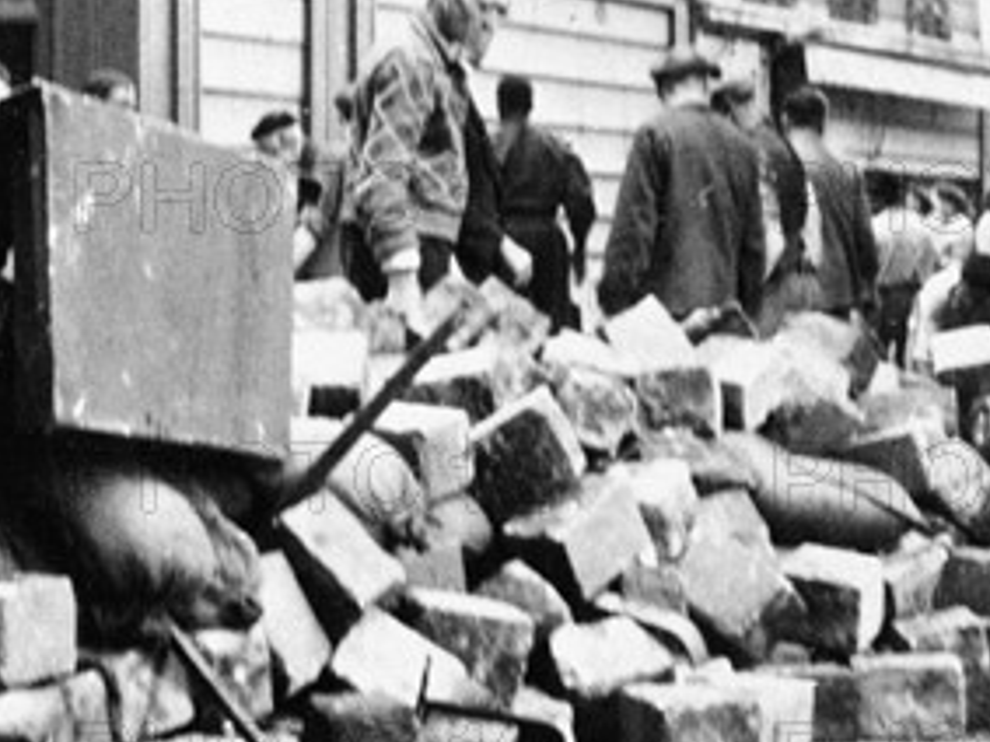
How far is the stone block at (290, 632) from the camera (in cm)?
487.9
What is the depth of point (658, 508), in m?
6.309
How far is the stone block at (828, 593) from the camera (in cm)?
635.5
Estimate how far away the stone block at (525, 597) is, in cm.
563.5
